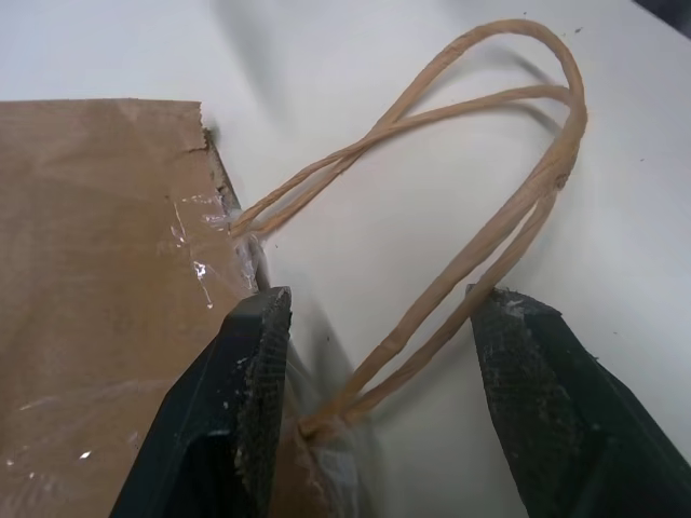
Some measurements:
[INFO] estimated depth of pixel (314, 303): 4.9 inches.
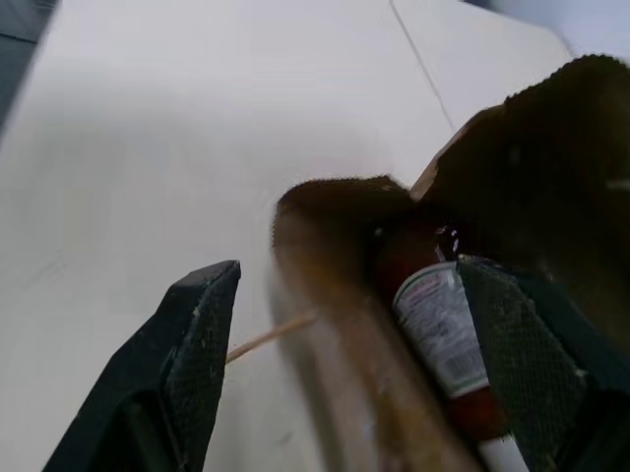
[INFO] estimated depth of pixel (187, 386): 2.6 inches.
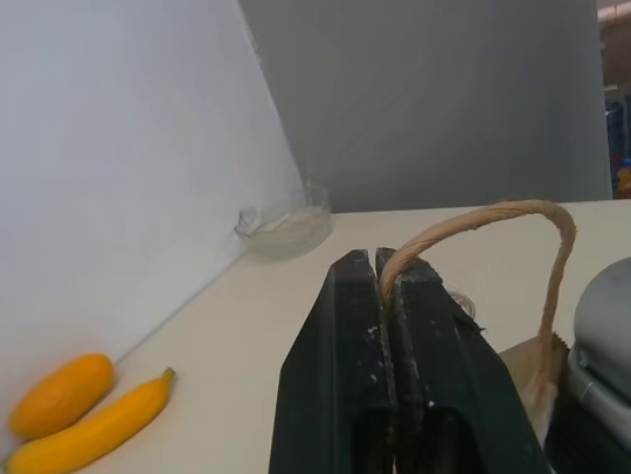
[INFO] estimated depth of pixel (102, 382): 22.3 inches.
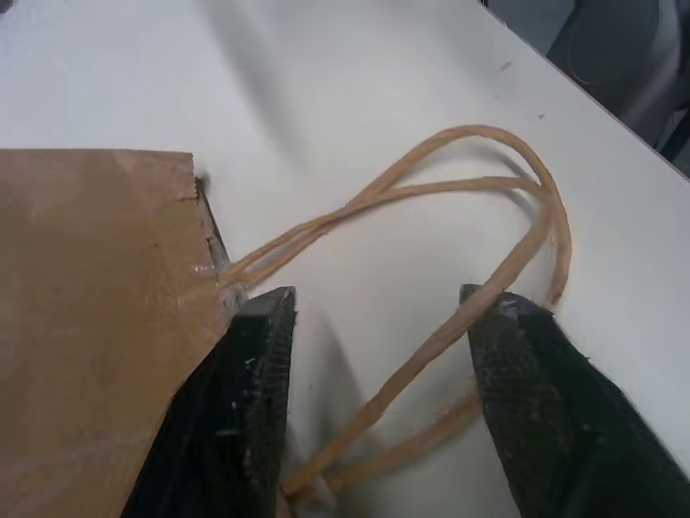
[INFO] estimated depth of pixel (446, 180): 5.4 inches.
